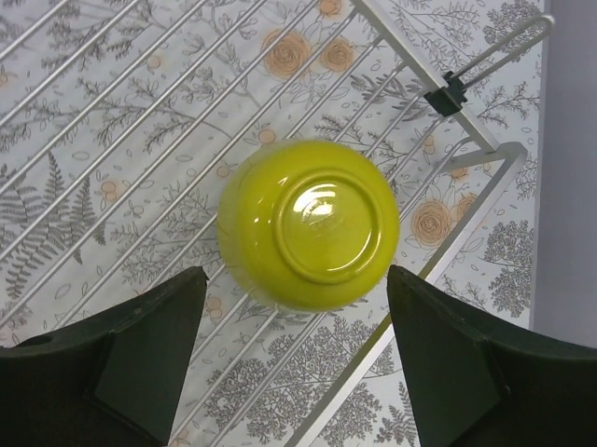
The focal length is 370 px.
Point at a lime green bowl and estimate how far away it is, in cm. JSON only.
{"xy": [308, 211], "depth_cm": 18.3}
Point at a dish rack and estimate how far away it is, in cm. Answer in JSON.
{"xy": [444, 88], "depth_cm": 23.4}
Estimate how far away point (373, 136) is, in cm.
29.8
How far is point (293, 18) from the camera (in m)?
0.279
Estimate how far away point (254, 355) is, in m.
0.277
